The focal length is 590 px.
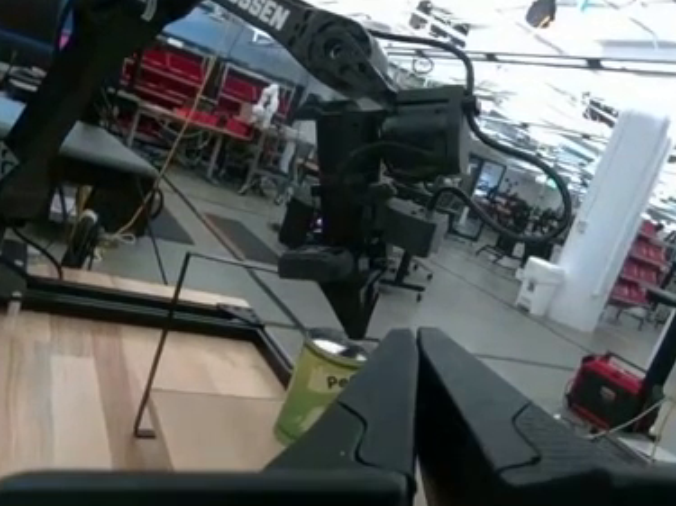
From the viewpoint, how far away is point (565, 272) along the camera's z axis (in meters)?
4.845

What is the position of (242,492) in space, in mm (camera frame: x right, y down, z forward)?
(-6, 14, 35)

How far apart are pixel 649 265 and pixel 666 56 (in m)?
1.764

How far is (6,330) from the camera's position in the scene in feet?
2.127

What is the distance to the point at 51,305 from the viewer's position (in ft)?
2.391

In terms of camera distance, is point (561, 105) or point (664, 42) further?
point (561, 105)

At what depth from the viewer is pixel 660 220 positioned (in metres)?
4.979

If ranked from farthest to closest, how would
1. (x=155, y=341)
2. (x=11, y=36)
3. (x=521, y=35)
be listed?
(x=521, y=35) → (x=11, y=36) → (x=155, y=341)

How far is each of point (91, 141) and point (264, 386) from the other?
78.8 cm

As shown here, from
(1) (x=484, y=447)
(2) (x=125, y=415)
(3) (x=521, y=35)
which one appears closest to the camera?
(1) (x=484, y=447)

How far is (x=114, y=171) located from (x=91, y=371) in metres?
0.633

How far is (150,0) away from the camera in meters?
0.579

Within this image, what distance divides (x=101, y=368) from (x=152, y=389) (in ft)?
0.442

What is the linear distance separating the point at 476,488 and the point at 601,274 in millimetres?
5125

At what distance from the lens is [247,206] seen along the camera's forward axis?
5.763m

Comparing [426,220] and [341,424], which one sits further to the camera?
[426,220]

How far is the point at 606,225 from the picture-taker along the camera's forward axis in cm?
466.5

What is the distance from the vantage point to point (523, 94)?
17.506 feet

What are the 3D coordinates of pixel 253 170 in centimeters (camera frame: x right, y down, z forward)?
(-81.3, -80.0, 567.8)

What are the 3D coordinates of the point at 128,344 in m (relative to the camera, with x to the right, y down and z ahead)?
(-0.254, 0.112, 0.716)

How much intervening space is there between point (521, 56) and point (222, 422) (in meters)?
5.368

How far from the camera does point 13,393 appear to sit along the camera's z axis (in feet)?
1.769

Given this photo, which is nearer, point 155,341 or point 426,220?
point 426,220
